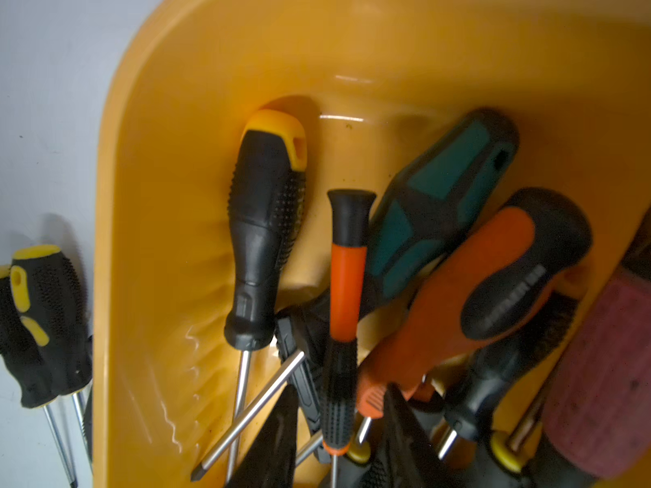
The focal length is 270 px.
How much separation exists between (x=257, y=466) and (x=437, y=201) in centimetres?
8.3

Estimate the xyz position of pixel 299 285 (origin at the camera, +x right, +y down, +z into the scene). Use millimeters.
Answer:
(-12, 19, 136)

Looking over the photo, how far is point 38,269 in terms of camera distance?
0.473 feet

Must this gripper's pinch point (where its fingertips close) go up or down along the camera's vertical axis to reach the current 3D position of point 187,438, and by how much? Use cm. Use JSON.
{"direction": "down", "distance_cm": 3.2}

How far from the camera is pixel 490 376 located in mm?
105

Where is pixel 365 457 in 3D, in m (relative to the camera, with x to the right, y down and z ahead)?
(0.019, 0.091, 0.125)

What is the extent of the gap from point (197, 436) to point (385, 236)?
12.6cm

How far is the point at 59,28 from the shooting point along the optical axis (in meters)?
0.14

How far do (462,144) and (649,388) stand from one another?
73mm

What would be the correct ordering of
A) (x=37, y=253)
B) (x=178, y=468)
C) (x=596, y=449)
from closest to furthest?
(x=596, y=449) < (x=178, y=468) < (x=37, y=253)

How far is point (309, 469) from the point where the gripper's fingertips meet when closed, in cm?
8.4

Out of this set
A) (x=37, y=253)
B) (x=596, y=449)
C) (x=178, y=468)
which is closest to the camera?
(x=596, y=449)

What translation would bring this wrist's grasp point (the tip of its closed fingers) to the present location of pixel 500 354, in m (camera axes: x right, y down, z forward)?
(0.062, -0.011, 0.006)

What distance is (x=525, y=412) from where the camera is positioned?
0.10m

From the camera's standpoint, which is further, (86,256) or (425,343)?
(86,256)

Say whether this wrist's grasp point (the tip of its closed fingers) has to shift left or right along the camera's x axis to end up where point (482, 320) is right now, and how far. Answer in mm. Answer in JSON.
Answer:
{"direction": "right", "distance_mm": 44}

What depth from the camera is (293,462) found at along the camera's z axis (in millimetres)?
87

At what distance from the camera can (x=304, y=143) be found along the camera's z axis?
10.6 cm

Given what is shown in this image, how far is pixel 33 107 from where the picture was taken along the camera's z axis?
151 mm

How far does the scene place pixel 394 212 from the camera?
3.65 inches

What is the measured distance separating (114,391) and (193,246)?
47 mm

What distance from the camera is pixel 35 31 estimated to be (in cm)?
14.3

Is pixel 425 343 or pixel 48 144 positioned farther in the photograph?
pixel 48 144

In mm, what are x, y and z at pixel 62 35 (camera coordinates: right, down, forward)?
(-130, -97, 140)

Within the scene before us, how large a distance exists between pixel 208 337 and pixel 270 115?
93 mm

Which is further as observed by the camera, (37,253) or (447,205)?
(37,253)

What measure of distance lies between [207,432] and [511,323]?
0.14 m
